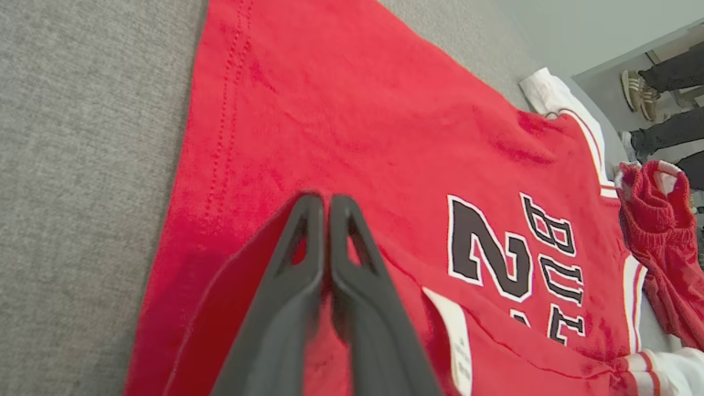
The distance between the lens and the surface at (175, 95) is 5.5 in.
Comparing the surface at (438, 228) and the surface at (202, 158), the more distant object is the surface at (438, 228).
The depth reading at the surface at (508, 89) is 13.4 in.
